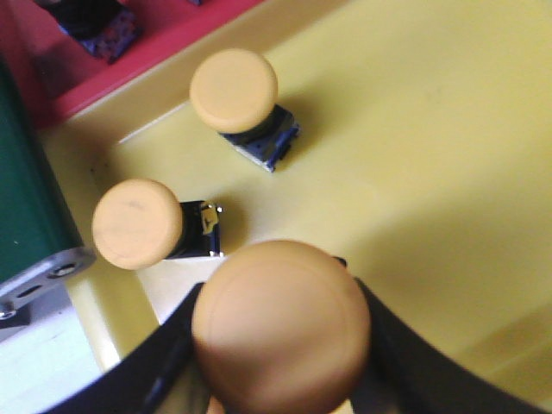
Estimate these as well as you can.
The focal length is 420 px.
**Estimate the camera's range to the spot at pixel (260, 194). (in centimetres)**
24.8 cm

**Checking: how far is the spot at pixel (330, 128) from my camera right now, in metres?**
0.249 m

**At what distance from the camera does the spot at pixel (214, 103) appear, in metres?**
0.179 m

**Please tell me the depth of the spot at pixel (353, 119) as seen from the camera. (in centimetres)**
24.8 cm

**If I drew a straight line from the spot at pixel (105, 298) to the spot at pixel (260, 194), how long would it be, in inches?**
3.9 in

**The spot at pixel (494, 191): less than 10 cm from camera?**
no

